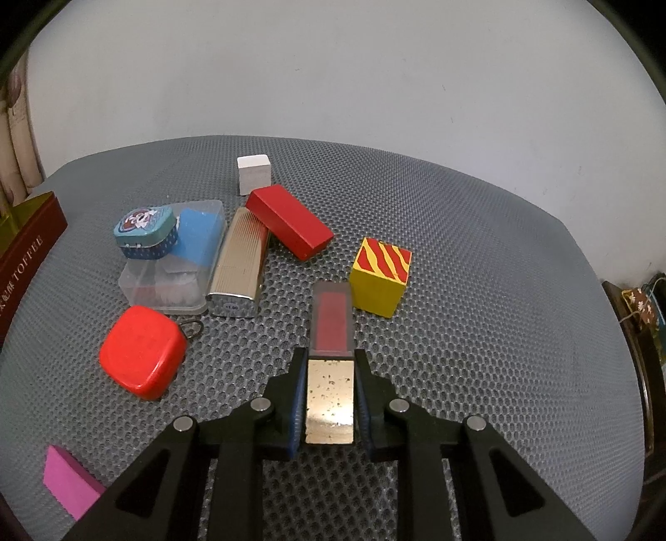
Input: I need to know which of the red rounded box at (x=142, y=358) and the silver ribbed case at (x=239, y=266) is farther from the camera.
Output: the silver ribbed case
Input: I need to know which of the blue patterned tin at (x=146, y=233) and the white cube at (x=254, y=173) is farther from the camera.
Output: the white cube
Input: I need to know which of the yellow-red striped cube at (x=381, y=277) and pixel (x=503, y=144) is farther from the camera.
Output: pixel (x=503, y=144)
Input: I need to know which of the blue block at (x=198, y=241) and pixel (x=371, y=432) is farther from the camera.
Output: the blue block at (x=198, y=241)
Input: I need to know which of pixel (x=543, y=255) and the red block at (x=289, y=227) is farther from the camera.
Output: pixel (x=543, y=255)
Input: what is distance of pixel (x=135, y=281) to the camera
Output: 4.9 inches
